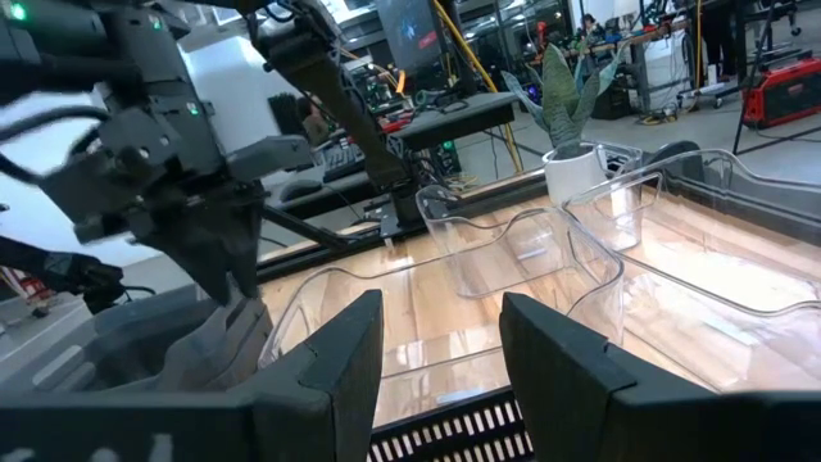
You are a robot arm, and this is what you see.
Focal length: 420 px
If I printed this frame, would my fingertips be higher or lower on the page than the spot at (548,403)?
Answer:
In the frame, the fingertips appear higher than the spot at (548,403).
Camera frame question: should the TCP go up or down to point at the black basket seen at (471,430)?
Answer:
Down, toward the black basket.
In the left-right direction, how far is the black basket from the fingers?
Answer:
From here, 3.0 cm right.
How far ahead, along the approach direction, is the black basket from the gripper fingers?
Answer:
10.6 cm ahead.
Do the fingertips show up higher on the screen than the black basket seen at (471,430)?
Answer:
Yes.
